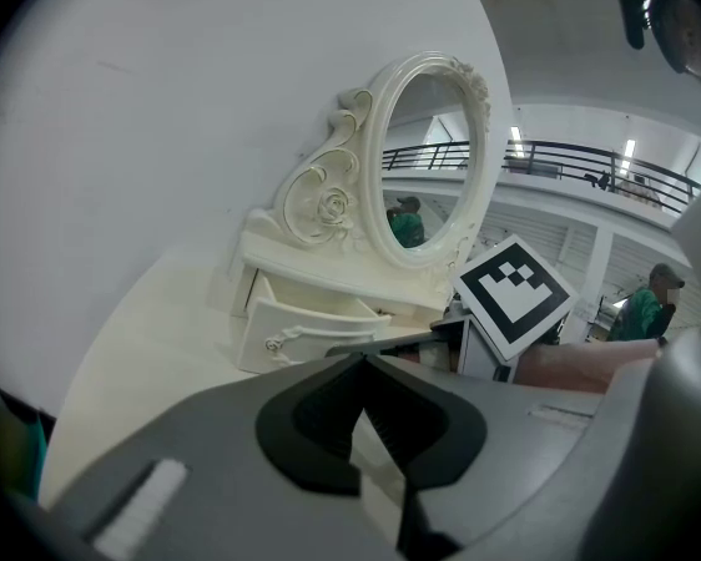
please estimate depth for the drawer located at 306,327
(Unit: m) No need to be exact.
0.16
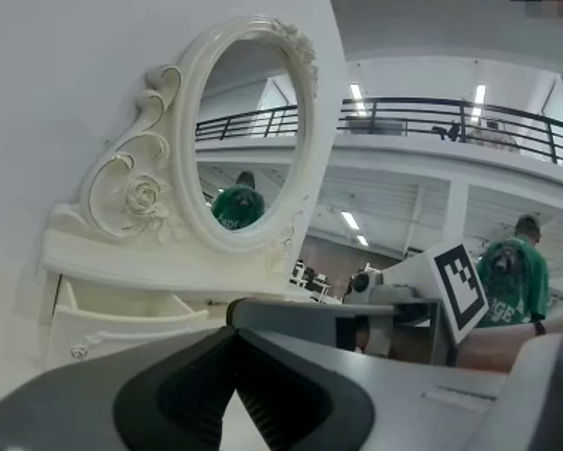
please estimate depth for the point at 125,147
(Unit: m) No need to be exact.
0.26
